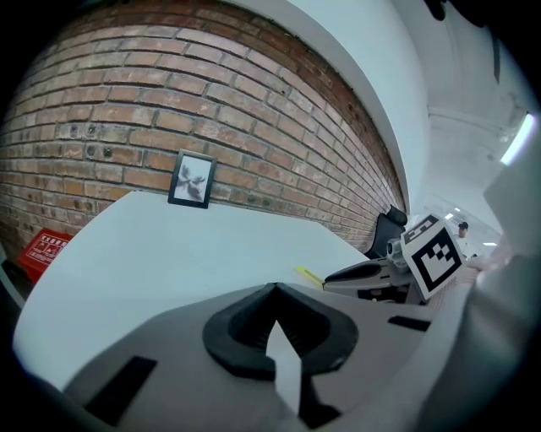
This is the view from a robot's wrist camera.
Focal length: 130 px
As seen in the photo, which lies farther from the camera: the spot at <248, 274> or the spot at <321, 155>?
the spot at <321, 155>
What is the Euclidean distance between the spot at <315, 192> and the spot at <248, 274>? I need it in cm. Roughly is fine.
50 cm
Of the spot at <266, 272> and the spot at <218, 239>, which sits deeper in the scene?
the spot at <218, 239>
